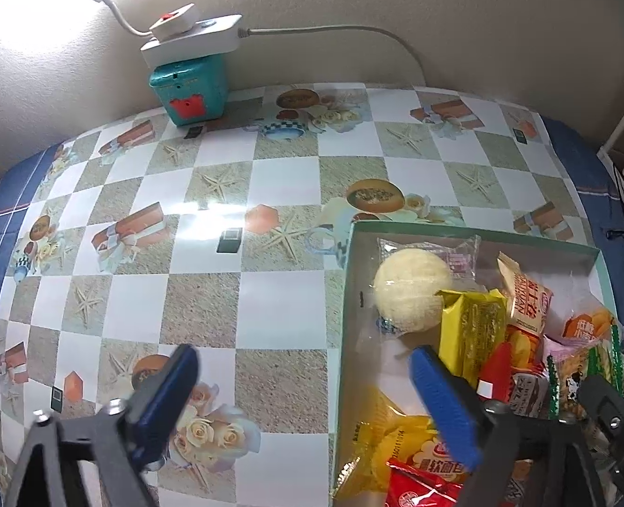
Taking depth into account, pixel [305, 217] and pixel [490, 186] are 7.8 in apart.
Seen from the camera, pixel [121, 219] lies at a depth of 9.9 in.
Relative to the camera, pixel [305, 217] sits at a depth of 9.5 in.
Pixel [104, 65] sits 10.1 in from the camera.
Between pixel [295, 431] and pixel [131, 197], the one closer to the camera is pixel [295, 431].
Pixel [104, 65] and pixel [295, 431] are 19.1 in apart.
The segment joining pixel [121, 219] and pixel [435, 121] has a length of 14.6 in.
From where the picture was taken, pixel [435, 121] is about 11.8 in away.
